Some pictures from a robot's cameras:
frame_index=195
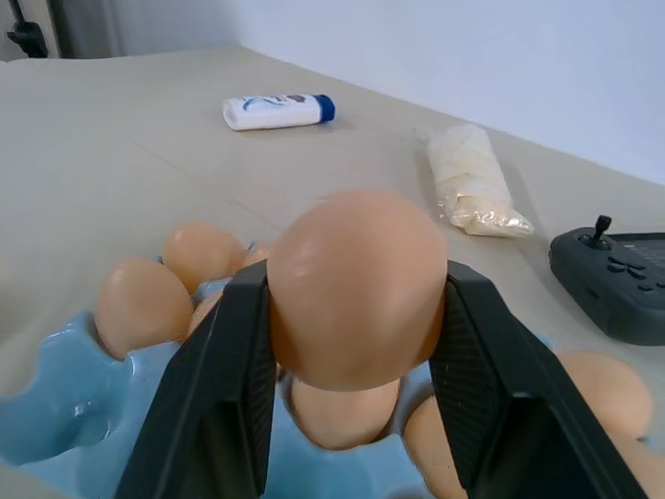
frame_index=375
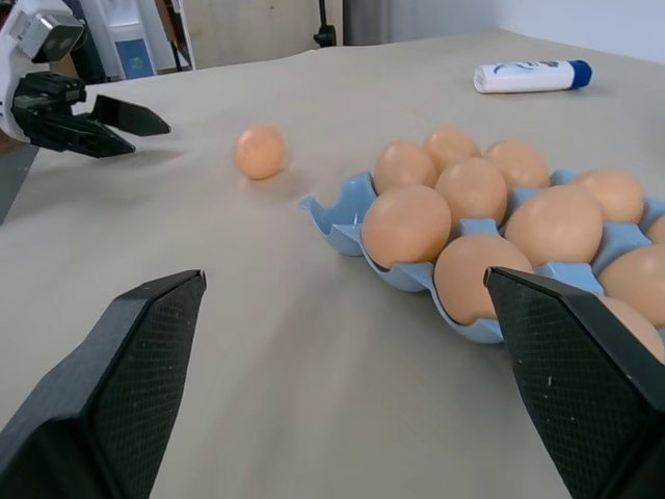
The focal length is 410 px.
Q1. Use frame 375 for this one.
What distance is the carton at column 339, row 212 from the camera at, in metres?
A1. Roughly 0.259 m.

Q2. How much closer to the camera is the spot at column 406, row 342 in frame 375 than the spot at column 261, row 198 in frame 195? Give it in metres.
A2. 0.170 m.

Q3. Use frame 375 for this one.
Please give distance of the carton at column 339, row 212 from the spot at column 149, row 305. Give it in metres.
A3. Roughly 0.193 m.

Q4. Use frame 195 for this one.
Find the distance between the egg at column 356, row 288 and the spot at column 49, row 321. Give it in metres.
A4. Roughly 0.220 m.

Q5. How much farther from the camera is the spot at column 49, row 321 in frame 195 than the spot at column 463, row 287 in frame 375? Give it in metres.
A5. 0.051 m.

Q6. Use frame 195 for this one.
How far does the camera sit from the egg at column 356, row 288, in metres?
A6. Roughly 0.072 m.

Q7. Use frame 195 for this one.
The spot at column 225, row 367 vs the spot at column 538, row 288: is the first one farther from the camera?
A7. Nope.

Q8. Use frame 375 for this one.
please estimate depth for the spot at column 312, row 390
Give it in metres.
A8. Roughly 0.174 m.

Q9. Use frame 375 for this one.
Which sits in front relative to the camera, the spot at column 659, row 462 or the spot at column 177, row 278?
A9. The spot at column 659, row 462.

